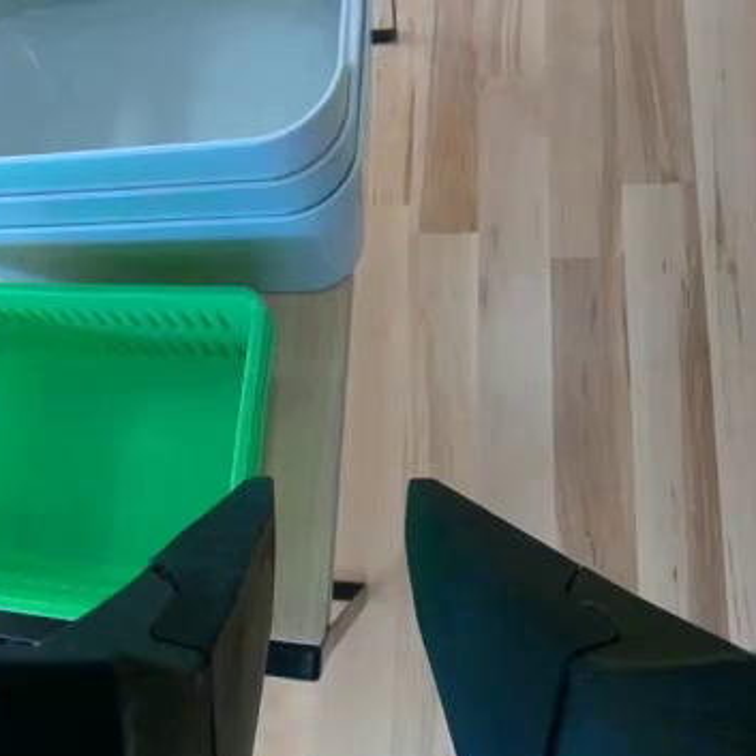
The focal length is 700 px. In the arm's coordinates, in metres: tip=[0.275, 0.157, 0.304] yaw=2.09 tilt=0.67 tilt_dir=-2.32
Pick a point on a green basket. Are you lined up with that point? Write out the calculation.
Green basket: at (58, 427)
Going straight down, the gripper lands at: (434, 570)
Offset right in the picture ≈ -0.155 m
Offset up in the picture ≈ 0.059 m
Picture right, in the arm's axes = (cos(yaw), sin(yaw)) = (cos(2.09), sin(2.09)) = (-0.496, 0.868)
Picture up, in the arm's axes = (-sin(yaw), cos(yaw)) = (-0.868, -0.496)
Move = offset right × picture right + offset up × picture up = -0.155 × (-0.496, 0.868) + 0.059 × (-0.868, -0.496) = (0.026, -0.164) m
Goal = tip + move = (0.275, 0.157) + (0.026, -0.164) = (0.301, -0.007) m
Distance to move = √(0.026² + (-0.164)²) = 0.166 m
Lined up (within 0.02 m)? 0.166 ≥ 0.02, so no
